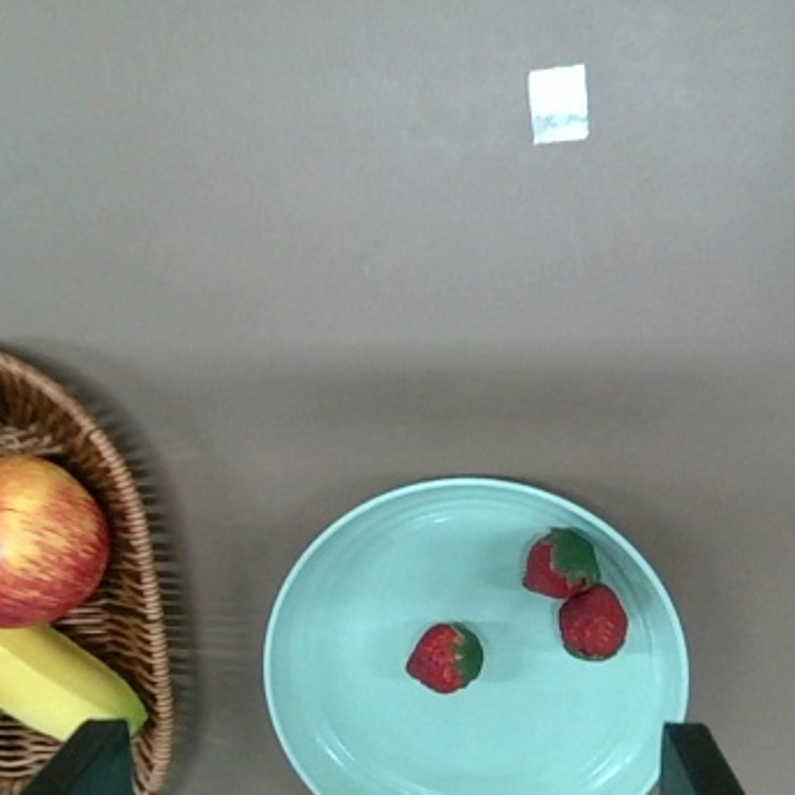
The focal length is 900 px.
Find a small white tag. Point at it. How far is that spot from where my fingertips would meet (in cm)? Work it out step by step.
Where the fingertips would meet: pixel (399, 741), depth ~ 16.4 cm
Small white tag: pixel (558, 102), depth ~ 38.8 cm
Forward = object depth - fingertip depth = 38.8 - 16.4 = 22.4 cm
Right of the fingertips ~ 5.5 cm
Down from the fingertips ~ -19.2 cm
Total distance = sqrt(forward**2 + right**2 + down**2) = sqrt(22.4**2 + 5.5**2 + (-19.2)**2) = 30.0 cm
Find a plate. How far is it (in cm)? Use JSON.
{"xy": [400, 763], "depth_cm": 45.0}
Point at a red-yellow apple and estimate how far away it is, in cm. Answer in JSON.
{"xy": [10, 539], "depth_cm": 37.2}
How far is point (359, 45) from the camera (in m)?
0.39
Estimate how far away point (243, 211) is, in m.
0.41
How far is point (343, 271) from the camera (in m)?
0.41
